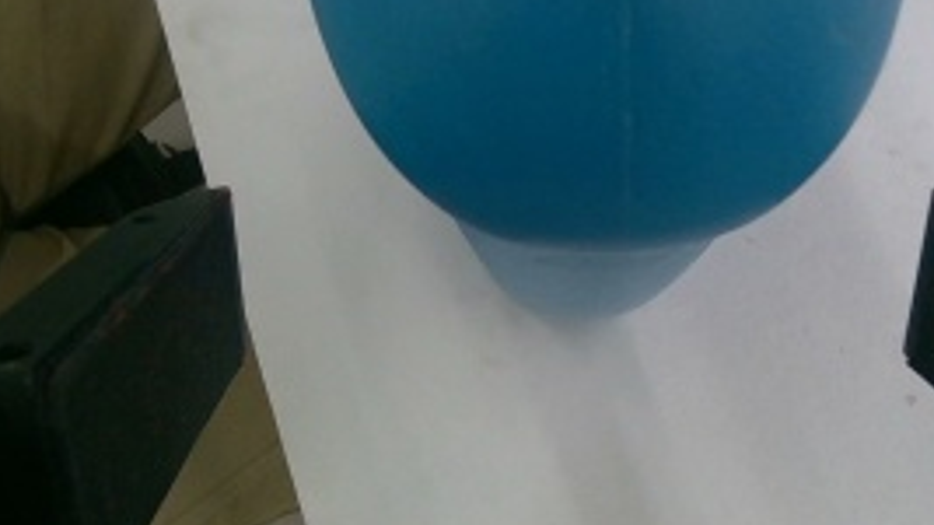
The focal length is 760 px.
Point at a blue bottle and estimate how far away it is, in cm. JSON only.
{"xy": [603, 26], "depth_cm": 5.1}
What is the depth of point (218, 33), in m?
0.24
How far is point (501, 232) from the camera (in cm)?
6.5
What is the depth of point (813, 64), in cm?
5.6
